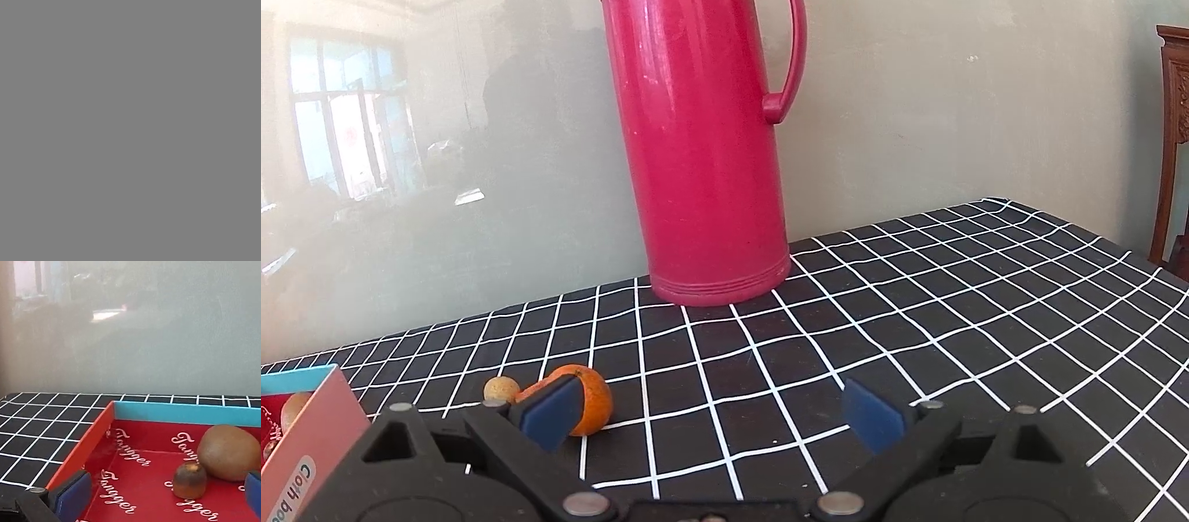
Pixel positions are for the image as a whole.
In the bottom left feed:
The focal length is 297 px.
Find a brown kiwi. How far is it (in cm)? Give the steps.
Location: (229, 457)
Opposite edges: (222, 480), (239, 427)
Size in pixels = sqrt((239 - 222)**2 + (480 - 427)**2) = 56 px
Actual size ~ 5.2 cm
Distance from the camera = focal length * actual size / size in pixels = 297 * 5.2 / 56 = 27.6 cm
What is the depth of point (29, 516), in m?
0.077
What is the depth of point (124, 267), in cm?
44.9
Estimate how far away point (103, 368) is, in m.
0.523
